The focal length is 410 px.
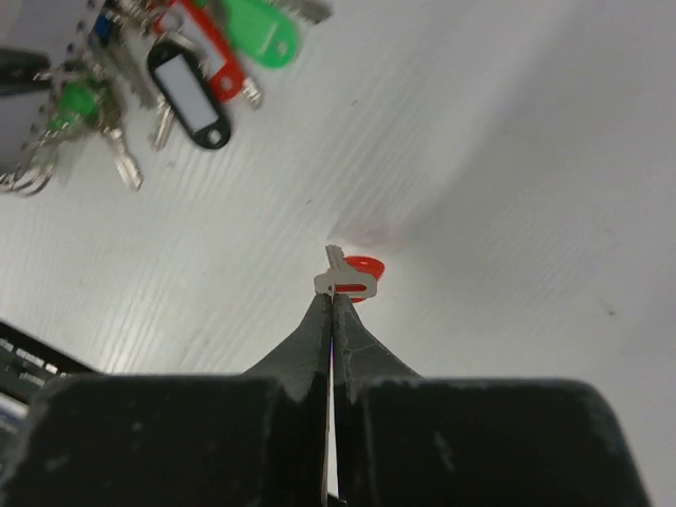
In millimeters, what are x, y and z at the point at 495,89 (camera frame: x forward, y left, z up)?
(170, -66, 69)

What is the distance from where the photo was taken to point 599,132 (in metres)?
0.17

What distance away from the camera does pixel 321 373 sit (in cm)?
7.9

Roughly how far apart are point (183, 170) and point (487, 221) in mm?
148

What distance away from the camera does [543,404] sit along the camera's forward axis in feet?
0.11

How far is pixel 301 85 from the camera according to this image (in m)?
0.18

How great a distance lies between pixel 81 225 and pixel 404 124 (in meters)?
0.18

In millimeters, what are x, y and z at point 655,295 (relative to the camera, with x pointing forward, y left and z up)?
(197, -153, -19)

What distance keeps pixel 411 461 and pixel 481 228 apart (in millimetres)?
178

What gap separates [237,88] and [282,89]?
2.0 centimetres

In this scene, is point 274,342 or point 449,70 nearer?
point 449,70

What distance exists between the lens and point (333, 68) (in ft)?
0.57

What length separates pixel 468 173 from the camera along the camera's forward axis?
0.18 m

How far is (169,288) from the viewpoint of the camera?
229 millimetres

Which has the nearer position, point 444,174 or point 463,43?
point 463,43

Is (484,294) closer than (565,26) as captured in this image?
No

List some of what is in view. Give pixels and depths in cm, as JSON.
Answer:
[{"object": "red key", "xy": [344, 278], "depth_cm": 16.6}]

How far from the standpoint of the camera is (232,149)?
0.19 meters
